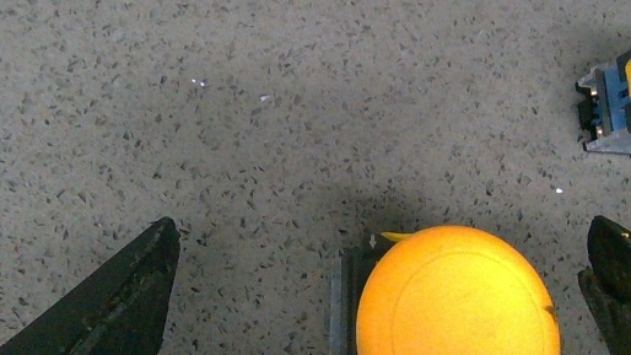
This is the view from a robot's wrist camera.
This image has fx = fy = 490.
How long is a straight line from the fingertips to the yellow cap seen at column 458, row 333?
The yellow cap seen at column 458, row 333 is 2.7 centimeters away.
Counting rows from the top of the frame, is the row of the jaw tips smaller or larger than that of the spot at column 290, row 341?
The row number is smaller for the jaw tips.
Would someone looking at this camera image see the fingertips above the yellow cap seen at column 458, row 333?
Yes.
